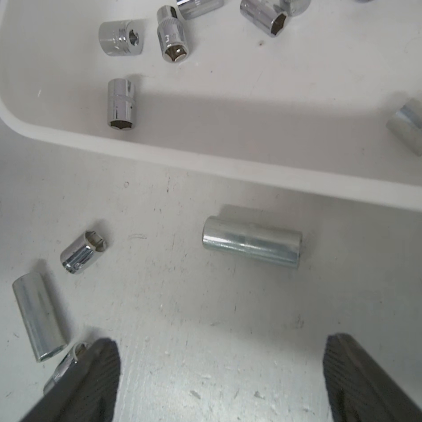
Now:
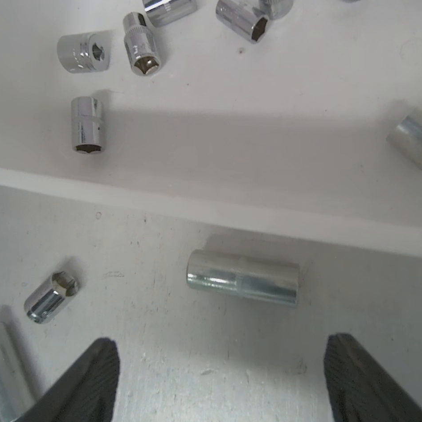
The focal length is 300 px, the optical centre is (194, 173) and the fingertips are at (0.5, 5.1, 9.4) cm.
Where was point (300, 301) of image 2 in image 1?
[301, 265]
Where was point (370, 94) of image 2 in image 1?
[374, 85]
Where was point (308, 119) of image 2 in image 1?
[317, 106]
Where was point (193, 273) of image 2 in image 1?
[208, 235]
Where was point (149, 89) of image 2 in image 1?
[177, 75]
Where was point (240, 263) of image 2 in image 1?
[249, 228]
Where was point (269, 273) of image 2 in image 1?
[275, 237]
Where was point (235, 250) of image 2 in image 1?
[245, 219]
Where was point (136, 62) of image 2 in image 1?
[166, 49]
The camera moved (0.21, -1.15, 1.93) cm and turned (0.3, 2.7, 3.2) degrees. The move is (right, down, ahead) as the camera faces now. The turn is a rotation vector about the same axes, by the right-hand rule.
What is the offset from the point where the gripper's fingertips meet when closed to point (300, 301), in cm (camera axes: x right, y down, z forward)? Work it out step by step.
In image 1: (301, 265)
Lens distortion: small
With the camera's turn undone = (301, 265) rotated by (-0.3, -2.7, -3.2) degrees = (290, 260)
Disparity in y = 260 - 301 = -41 px
Pixels from centre = 260 - 173 = 87 px
Depth = (focal length · move down - pixels from centre · move ahead) / disparity = (300 · (-1.15) - 87 · 1.93) / (-41) = (-345 - 167.91) / (-41) = -512.91 / (-41) = 12.5 cm
Right of the camera ≈ 4.4 cm
Down from the camera ≈ 5.0 cm
Offset = (right, down, depth) - fingertips = (4.4, 5.0, 12.5) - (0.5, 5.1, 9.4) = (3.9, -0.1, 3.1) cm
Would the fingertips close on that exact spot? no
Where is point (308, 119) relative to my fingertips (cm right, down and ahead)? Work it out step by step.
In image 1: (317, 106)
Lens distortion: small
With the camera's turn undone = (317, 106) rotated by (-0.3, -2.7, -3.2) degrees = (297, 103)
Disparity in y = 103 - 119 = -16 px
Pixels from centre = 103 - 173 = -70 px
Depth = (focal length · move down - pixels from centre · move ahead) / disparity = (300 · (-1.15) - (-70) · 1.93) / (-16) = (-345 - (-135.1)) / (-16) = -209.9 / (-16) = 13.1 cm
Right of the camera ≈ 5.0 cm
Down from the camera ≈ -2.2 cm
Offset = (right, down, depth) - fingertips = (5.0, -2.2, 13.1) - (0.5, 5.1, 9.4) = (4.5, -7.3, 3.7) cm
Would the fingertips close on that exact spot? no
